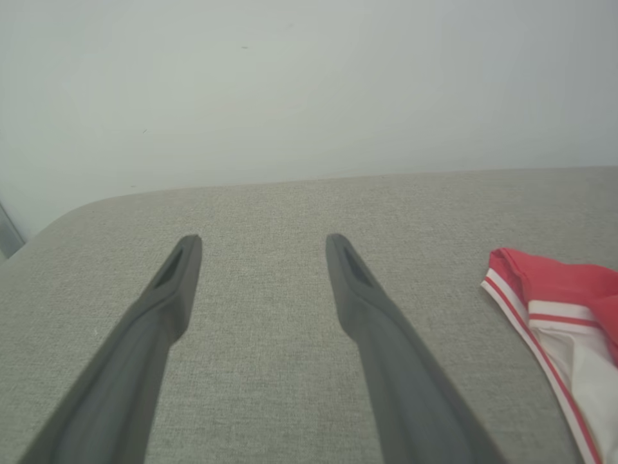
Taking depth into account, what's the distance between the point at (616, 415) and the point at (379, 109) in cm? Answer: 48.0
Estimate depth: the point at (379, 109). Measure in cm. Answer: 54.1
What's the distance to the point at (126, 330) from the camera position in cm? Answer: 6.8
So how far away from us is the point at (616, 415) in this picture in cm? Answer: 17.5
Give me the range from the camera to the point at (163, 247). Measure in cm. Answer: 31.2
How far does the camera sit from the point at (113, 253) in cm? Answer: 31.0
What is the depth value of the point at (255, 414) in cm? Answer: 17.9
